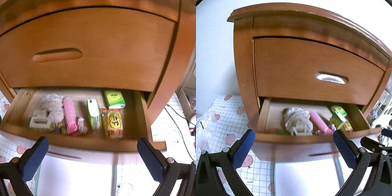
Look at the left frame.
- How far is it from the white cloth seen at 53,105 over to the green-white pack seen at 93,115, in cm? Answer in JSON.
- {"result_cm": 11.7}
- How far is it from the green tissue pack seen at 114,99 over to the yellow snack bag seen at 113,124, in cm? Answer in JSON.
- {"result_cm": 8.0}
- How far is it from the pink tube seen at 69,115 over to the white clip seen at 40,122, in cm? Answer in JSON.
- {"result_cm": 7.6}
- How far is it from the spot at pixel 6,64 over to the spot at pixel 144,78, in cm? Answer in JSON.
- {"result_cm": 29.4}
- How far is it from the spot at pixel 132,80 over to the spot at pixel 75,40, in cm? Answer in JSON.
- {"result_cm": 11.9}
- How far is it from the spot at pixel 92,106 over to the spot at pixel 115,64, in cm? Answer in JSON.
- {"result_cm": 10.0}
